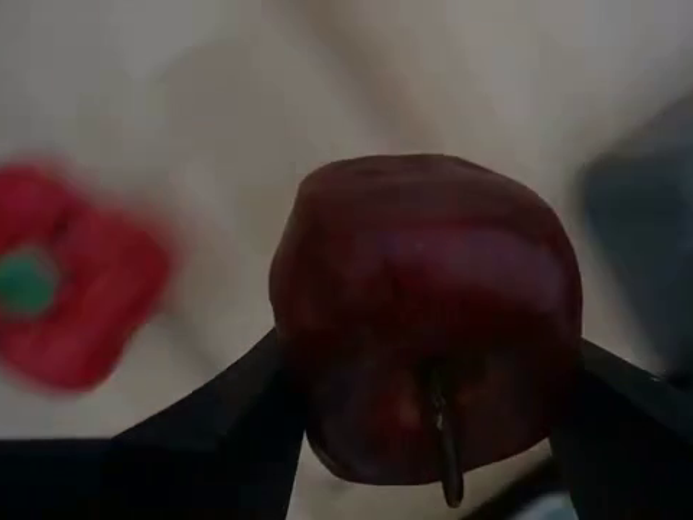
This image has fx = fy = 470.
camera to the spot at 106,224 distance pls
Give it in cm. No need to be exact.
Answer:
17 centimetres
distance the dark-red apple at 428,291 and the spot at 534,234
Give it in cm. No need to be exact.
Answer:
2 centimetres
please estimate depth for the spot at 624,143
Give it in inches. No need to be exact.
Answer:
9 inches
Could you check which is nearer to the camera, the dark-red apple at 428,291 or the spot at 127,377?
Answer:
the dark-red apple at 428,291
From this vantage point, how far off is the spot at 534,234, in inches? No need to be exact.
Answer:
3 inches
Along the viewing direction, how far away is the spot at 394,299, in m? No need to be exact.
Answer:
0.07 metres
